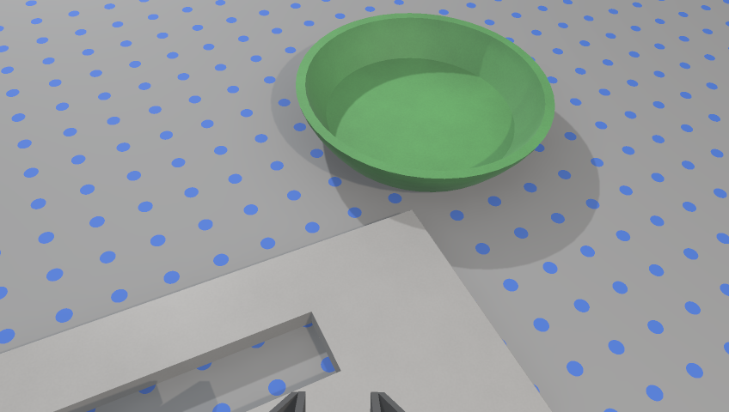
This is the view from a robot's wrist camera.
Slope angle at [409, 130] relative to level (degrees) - 0°
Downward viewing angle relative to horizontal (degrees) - 49°
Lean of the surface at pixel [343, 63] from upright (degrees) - 32°
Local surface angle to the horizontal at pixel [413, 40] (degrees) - 60°
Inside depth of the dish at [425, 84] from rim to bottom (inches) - 0.8 inches
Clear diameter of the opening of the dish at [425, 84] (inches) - 4.8 inches
